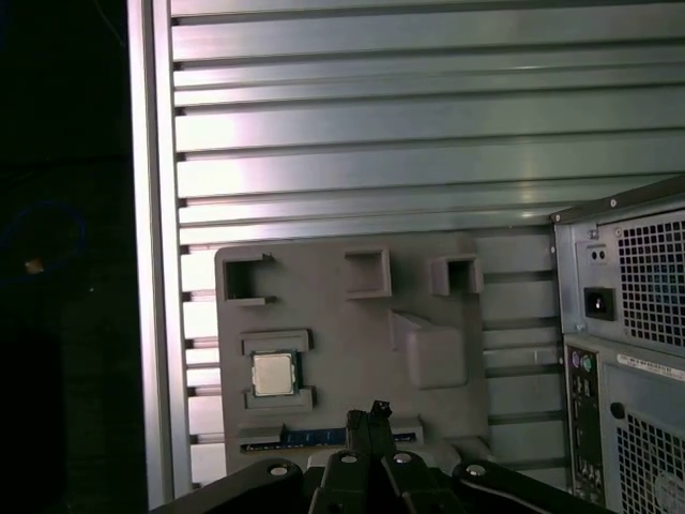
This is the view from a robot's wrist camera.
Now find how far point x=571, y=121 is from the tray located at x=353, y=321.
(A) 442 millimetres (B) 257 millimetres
(B) 257 millimetres
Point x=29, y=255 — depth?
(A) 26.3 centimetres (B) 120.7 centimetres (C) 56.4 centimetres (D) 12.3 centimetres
(B) 120.7 centimetres
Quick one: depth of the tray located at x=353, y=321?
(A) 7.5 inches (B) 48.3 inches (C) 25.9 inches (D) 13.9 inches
(D) 13.9 inches
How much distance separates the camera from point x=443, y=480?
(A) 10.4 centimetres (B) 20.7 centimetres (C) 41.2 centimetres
(A) 10.4 centimetres
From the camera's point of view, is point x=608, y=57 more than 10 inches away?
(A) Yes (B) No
(A) Yes
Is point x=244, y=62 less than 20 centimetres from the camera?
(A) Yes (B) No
(B) No
